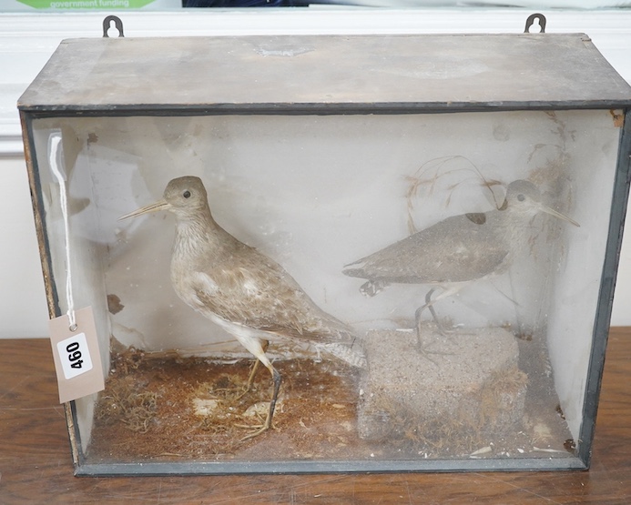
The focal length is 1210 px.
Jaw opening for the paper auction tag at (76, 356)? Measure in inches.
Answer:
1.6 inches
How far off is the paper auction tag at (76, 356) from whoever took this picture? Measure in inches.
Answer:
40.7 inches
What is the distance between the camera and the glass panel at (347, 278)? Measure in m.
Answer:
1.117 metres
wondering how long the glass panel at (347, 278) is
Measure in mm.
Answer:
487 millimetres
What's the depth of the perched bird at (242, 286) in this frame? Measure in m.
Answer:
1.087 metres
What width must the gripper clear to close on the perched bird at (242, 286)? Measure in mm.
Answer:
77 millimetres
